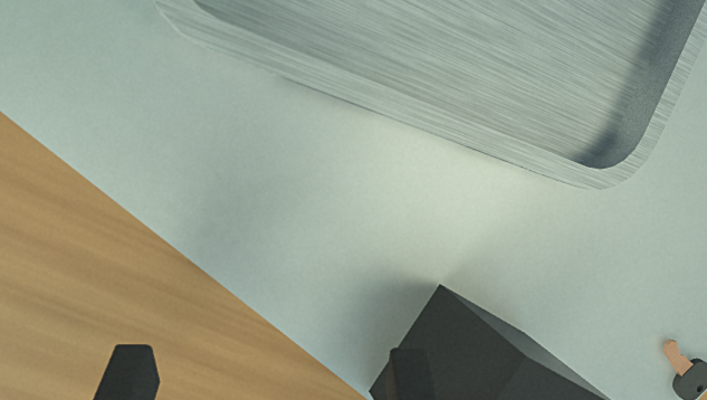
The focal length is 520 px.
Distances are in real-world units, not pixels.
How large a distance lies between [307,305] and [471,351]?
0.173ft

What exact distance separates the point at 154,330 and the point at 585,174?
0.481 feet

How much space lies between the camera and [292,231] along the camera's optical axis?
0.160 m

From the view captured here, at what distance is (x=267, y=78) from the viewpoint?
14.5 cm

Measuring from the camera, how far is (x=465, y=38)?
160 millimetres

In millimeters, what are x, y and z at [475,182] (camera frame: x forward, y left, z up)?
(179, -41, 6)

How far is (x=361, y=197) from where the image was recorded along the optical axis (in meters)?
0.165

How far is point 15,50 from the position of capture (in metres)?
0.121

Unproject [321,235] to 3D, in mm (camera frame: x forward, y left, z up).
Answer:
(164, 10, -11)

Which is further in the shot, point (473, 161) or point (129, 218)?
point (473, 161)

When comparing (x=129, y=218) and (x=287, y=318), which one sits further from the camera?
(x=287, y=318)

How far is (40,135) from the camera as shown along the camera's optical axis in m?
0.128

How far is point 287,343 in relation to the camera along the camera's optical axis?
0.171 meters

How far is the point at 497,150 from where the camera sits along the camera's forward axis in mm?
162

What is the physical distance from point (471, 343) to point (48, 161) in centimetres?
13.1

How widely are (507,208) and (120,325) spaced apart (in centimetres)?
13.3

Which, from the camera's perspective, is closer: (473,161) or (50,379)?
(50,379)
